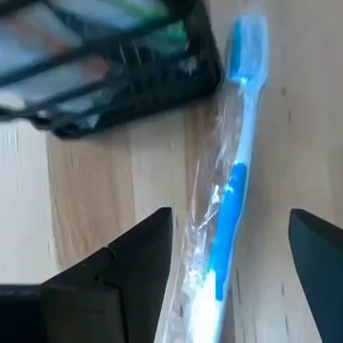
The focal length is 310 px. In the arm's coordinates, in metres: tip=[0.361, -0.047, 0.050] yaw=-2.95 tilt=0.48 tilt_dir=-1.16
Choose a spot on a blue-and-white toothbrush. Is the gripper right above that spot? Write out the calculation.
Blue-and-white toothbrush: pixel (230, 191)
Going straight down, the gripper lands at: (232, 225)
Offset right in the image ≈ 0.000 m
Offset up in the image ≈ 0.015 m
Image right, in the arm's axes = (cos(yaw), sin(yaw)) = (cos(-2.95), sin(-2.95)) = (-0.982, -0.190)
Image up, in the arm's axes = (-sin(yaw), cos(yaw)) = (0.190, -0.982)
Move = offset right · image right + offset up · image up = 0.000 · (-0.982, -0.190) + 0.015 · (0.190, -0.982) = (0.003, -0.015) m
Target = tip + move = (0.361, -0.047) + (0.003, -0.015) = (0.364, -0.062) m
Length of the move = √(0.003² + (-0.015)²) = 0.015 m
Lined up (within 0.02 m)? 0.015 < 0.02, so yes
